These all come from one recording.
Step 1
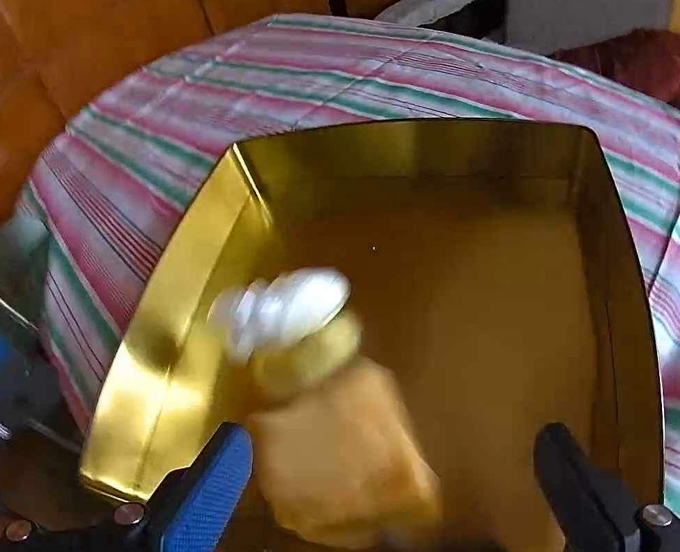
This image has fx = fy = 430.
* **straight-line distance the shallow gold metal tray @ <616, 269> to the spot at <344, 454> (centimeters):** 17
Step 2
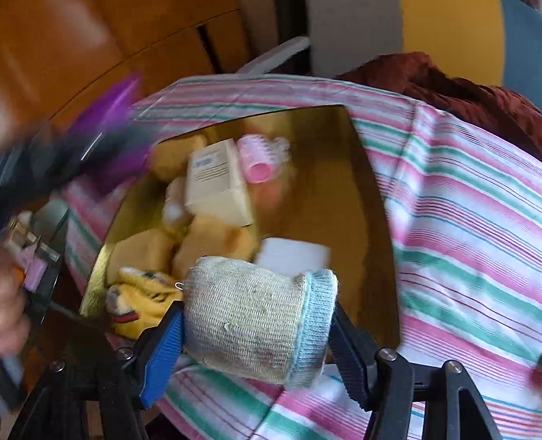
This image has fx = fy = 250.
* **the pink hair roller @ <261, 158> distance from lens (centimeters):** 28
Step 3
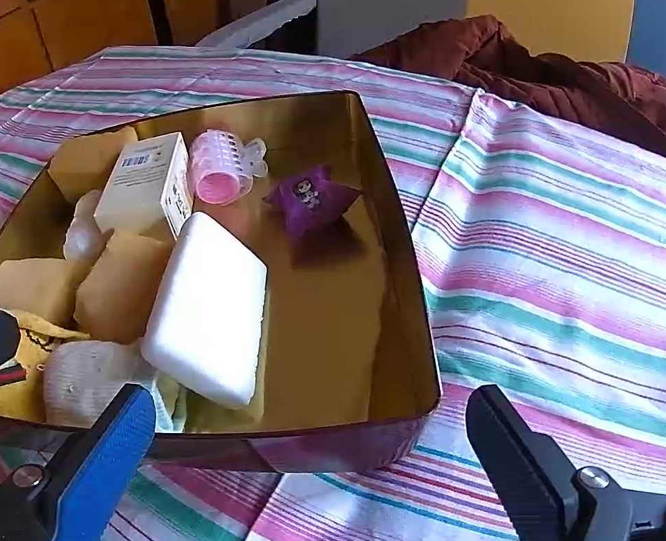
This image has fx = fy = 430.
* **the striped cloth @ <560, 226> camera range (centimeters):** 29
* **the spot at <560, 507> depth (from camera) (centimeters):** 6
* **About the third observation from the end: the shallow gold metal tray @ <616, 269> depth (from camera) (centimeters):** 20
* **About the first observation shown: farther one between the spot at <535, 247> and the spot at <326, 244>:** spot at <326, 244>
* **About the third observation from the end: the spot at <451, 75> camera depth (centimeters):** 41
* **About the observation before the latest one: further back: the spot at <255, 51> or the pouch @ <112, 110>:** spot at <255, 51>
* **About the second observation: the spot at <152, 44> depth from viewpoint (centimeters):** 75
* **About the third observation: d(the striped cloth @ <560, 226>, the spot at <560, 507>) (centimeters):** 28
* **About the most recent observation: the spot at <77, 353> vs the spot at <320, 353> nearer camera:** spot at <77, 353>
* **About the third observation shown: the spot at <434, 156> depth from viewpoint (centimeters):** 35
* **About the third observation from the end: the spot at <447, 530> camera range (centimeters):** 17
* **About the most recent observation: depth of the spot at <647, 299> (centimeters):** 25
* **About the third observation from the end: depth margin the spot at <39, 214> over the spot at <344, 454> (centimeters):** 30
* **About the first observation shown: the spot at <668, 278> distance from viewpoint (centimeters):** 21
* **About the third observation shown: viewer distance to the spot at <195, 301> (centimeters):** 19
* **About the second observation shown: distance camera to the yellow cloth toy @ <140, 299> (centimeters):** 18
